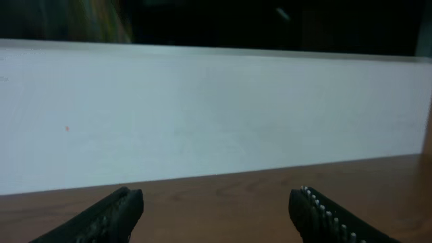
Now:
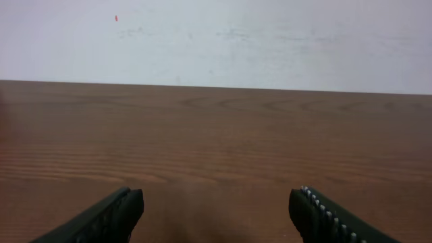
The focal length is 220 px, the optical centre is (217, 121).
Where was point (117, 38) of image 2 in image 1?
[67, 144]
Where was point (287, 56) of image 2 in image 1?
[229, 144]
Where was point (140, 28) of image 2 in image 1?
[91, 134]
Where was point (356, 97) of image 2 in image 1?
[294, 172]
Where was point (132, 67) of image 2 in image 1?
[82, 170]
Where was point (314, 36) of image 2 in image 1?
[248, 127]
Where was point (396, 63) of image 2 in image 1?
[316, 139]
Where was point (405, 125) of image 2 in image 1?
[334, 194]
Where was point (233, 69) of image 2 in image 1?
[183, 161]
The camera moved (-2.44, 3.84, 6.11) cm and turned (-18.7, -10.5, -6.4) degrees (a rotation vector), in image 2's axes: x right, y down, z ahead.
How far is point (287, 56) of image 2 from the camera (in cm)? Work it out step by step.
Same point in image 1: (229, 144)
Lens distortion: small
Without the rotation = (229, 144) rotated by (18.7, 10.5, 6.4) degrees = (273, 75)
Disparity in y = 75 - 56 = 19 px
Pixels from centre = 75 - 121 = -46 px
Depth = (focal length · move down - pixels from centre · move ahead) / disparity = (220 · 3.84 - (-46) · 6.11) / 19 = (844.8 - (-281.06)) / 19 = 1125.86 / 19 = 59.3 cm
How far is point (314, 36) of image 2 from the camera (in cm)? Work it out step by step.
Same point in image 1: (248, 127)
Lens distortion: small
Without the rotation = (248, 127) rotated by (18.7, 10.5, 6.4) degrees = (297, 58)
Disparity in y = 58 - 36 = 22 px
Pixels from centre = 58 - 121 = -63 px
Depth = (focal length · move down - pixels from centre · move ahead) / disparity = (220 · 3.84 - (-63) · 6.11) / 22 = (844.8 - (-384.93)) / 22 = 1229.73 / 22 = 55.9 cm
